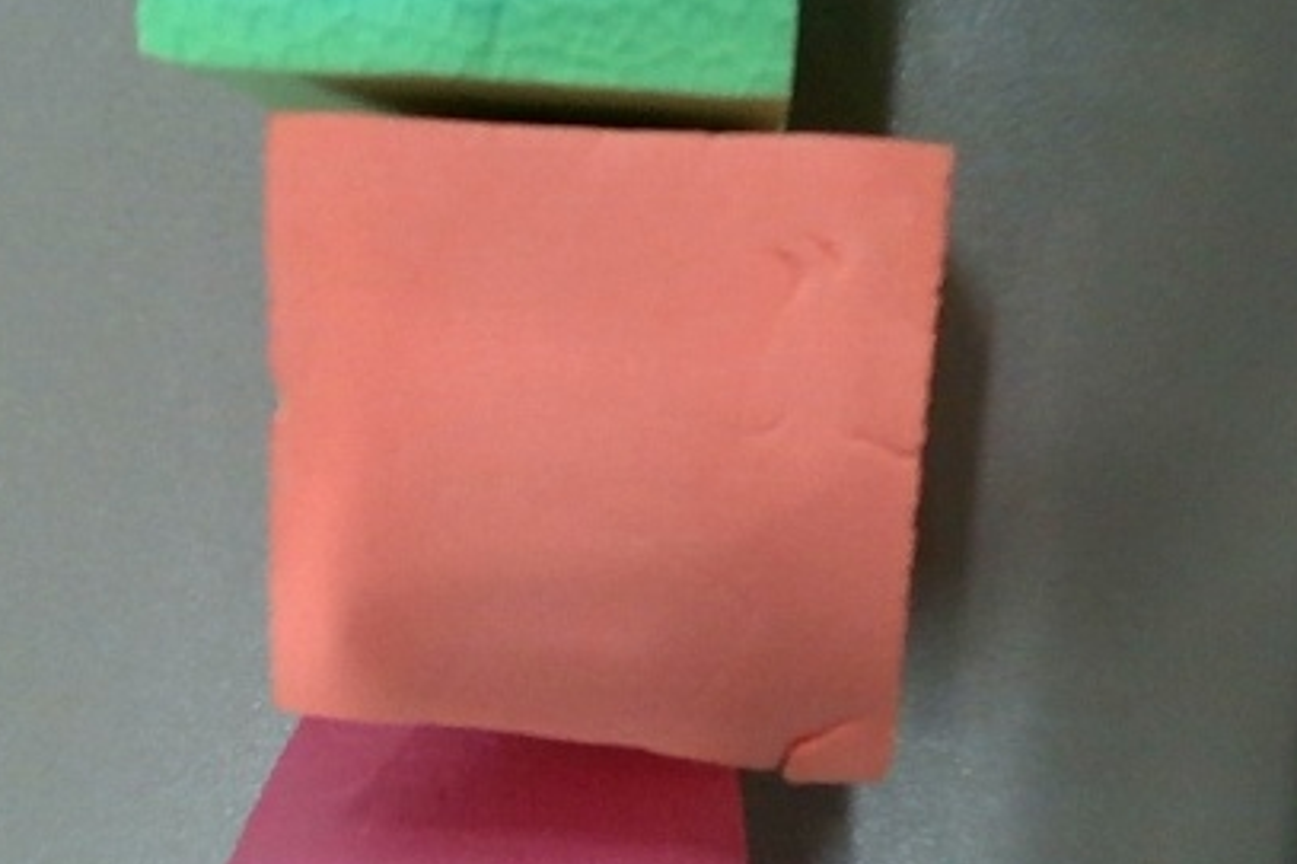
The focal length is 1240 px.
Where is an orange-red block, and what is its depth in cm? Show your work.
Position in the image: (607, 371)
Edge pixels: (276, 435), (919, 462)
Apparent size = √((919 − 276)² + (462 − 435)²) = 644 px
Physical size ≈ 6.0 cm
Distance = focal length × physical size ÷ apparent size = 1240 × 6.0 ÷ 644 = 11.6 cm
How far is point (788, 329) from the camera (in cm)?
11.0
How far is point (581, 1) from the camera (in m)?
0.107
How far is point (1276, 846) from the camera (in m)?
0.177
